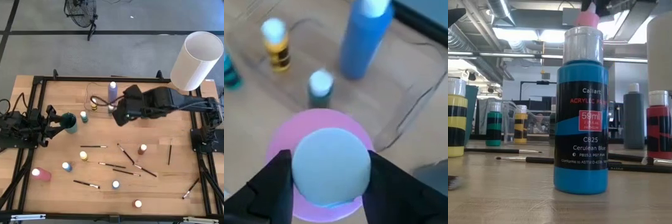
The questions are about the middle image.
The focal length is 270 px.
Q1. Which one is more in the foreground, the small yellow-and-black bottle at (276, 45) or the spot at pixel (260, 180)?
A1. spot at pixel (260, 180)

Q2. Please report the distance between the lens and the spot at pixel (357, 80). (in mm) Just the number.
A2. 450

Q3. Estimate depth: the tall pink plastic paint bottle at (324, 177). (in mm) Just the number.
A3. 87

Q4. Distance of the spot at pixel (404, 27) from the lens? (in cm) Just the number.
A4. 48.8

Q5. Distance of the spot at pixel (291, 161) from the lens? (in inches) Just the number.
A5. 3.6

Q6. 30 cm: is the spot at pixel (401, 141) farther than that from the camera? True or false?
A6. True.

